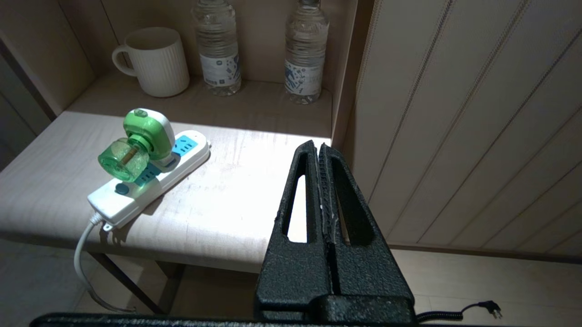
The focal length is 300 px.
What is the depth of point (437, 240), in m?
1.131
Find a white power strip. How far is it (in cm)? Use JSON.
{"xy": [120, 200], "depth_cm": 37.2}
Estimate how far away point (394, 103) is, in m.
0.612
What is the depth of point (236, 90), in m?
0.597
